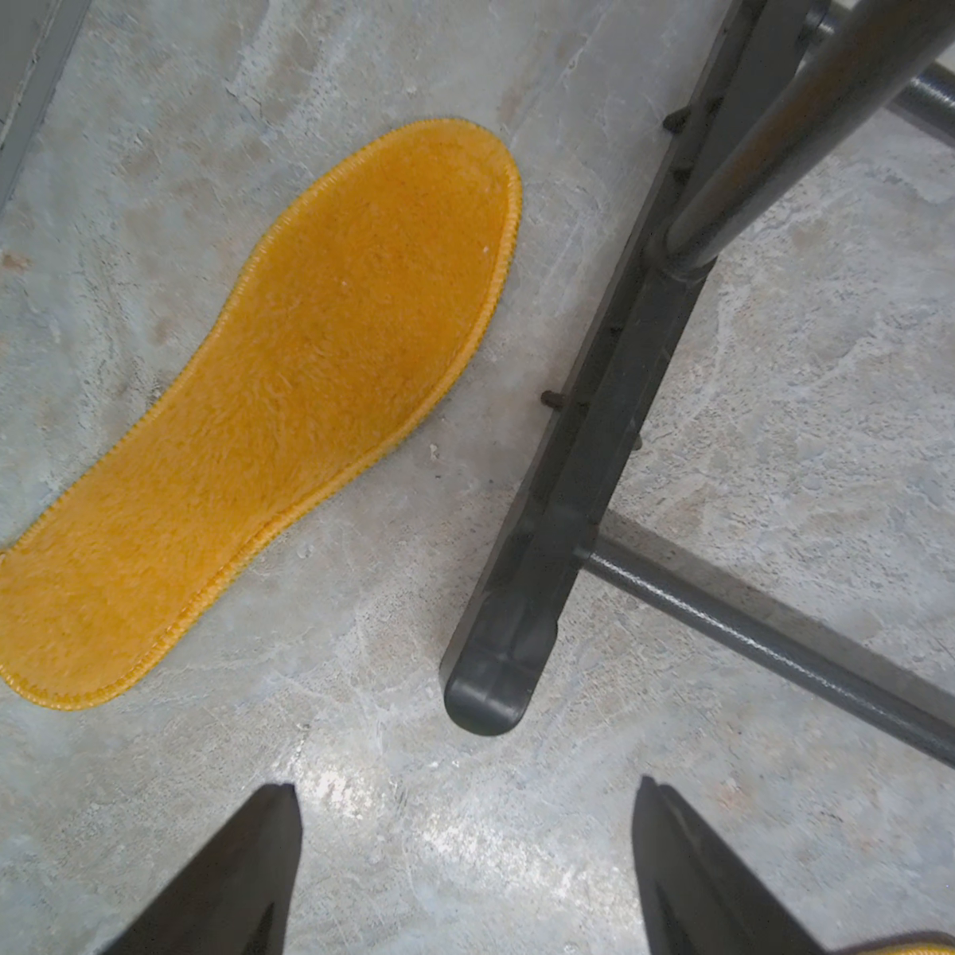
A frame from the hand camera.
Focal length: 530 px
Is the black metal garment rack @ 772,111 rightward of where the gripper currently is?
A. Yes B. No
A. Yes
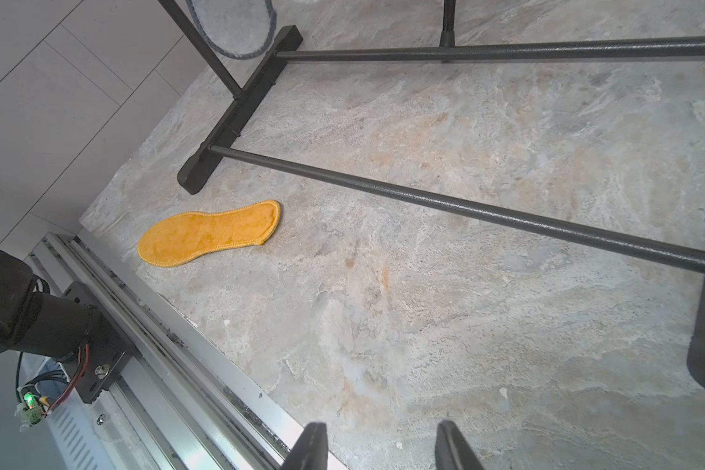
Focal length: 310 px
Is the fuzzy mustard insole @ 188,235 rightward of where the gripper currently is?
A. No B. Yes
A. No
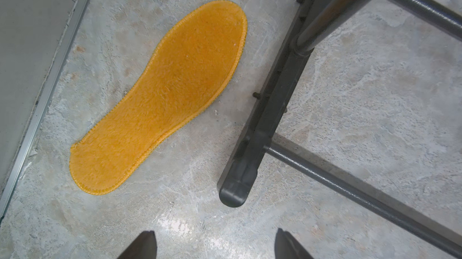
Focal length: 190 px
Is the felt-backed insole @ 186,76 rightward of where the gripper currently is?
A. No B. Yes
A. No
